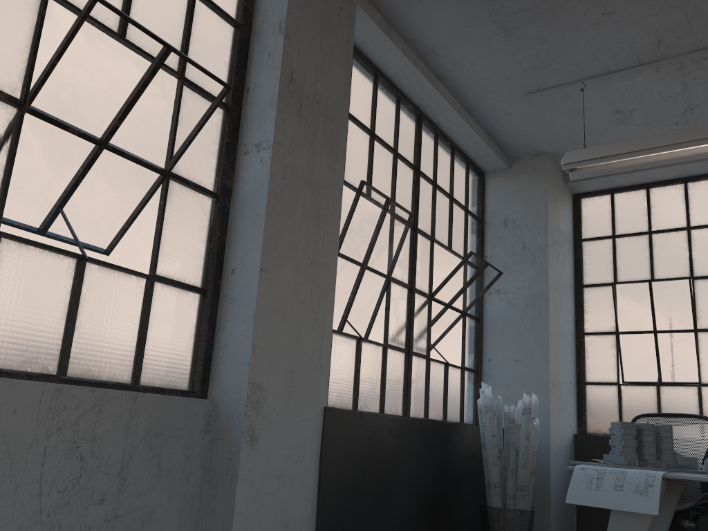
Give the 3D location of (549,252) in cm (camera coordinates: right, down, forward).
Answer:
(163, -25, 513)

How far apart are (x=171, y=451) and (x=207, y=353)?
17.3 inches

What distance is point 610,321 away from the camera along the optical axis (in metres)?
5.52

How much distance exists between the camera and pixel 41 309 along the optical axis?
6.87 ft

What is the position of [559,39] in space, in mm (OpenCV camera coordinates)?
(1285, -1522, 3842)

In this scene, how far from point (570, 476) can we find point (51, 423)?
4.34 metres

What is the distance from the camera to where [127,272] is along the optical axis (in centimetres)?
238

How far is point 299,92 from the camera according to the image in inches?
117

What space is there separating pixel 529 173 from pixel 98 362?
417 centimetres

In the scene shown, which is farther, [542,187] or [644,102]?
[542,187]

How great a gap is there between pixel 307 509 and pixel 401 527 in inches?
33.9

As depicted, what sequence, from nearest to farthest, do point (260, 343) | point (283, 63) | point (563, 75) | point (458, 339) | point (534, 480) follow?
point (260, 343), point (283, 63), point (563, 75), point (534, 480), point (458, 339)

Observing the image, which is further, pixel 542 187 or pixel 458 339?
pixel 458 339

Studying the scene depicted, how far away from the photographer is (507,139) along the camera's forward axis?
5147 millimetres

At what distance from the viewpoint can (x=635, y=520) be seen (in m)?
3.03

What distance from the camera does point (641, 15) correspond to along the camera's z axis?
3578 millimetres

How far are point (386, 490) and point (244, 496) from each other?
3.62 feet

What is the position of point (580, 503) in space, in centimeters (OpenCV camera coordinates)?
(111, 108, 300)

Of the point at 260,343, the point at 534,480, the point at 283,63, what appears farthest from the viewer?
the point at 534,480

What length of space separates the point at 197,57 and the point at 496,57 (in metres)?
2.14

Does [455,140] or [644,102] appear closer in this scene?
[644,102]

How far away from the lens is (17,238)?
203cm

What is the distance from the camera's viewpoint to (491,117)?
481 cm
